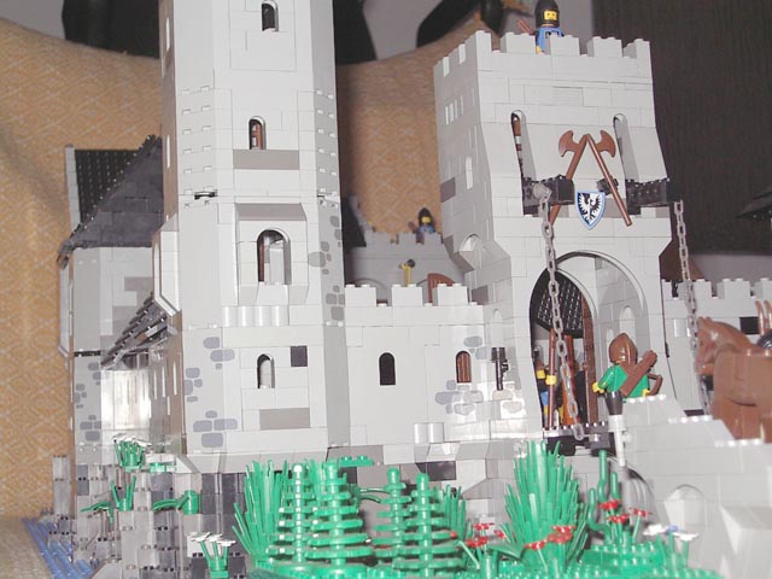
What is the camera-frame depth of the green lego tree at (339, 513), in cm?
48.8
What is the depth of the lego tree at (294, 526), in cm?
50.8
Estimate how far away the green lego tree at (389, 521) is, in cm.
52.7
